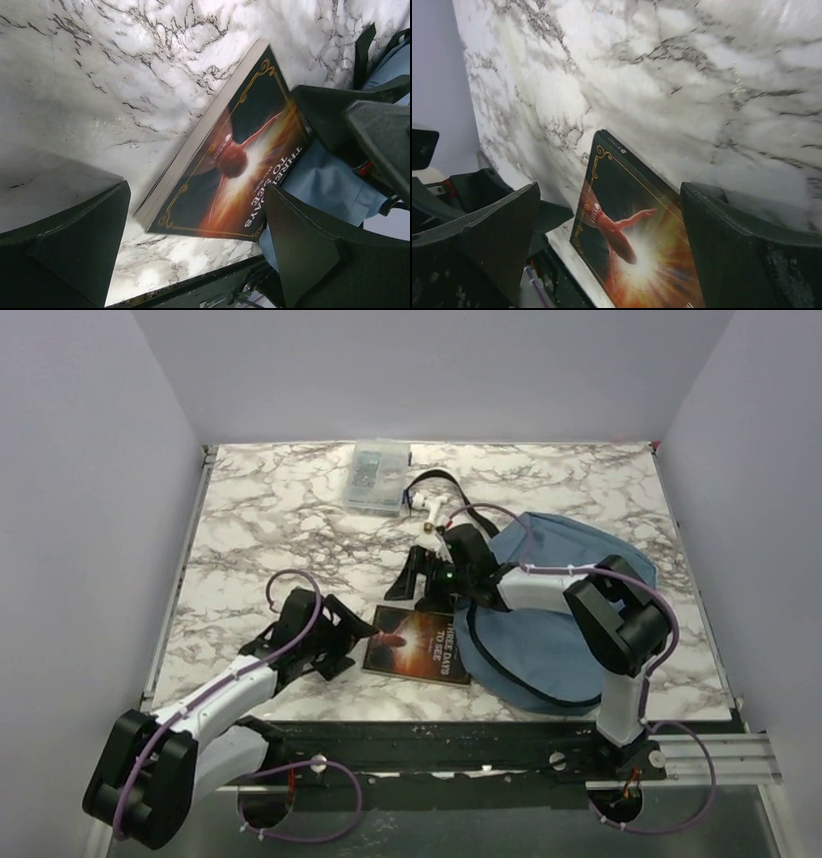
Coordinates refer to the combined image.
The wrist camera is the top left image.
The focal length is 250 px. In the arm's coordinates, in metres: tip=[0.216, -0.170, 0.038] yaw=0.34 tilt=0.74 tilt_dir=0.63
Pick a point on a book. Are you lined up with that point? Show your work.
Book: pixel (221, 167)
Where the gripper would land if it went straight down: (167, 164)
Error right in the image ≈ 0.042 m
Error up in the image ≈ -0.020 m
Image right, in the arm's axes = (cos(yaw), sin(yaw)) = (cos(0.34), sin(0.34)) = (0.943, 0.333)
Image up, in the arm's axes = (-sin(yaw), cos(yaw)) = (-0.333, 0.943)
Move = error right × image right + error up × image up = 0.042 × (0.943, 0.333) + (-0.020) × (-0.333, 0.943) = (0.046, -0.005) m
Goal = tip + move = (0.216, -0.170) + (0.046, -0.005) = (0.262, -0.175) m
Length of the move = √(0.046² + (-0.005)²) = 0.046 m
Lined up (within 0.02 m)? 0.046 ≥ 0.02, so no
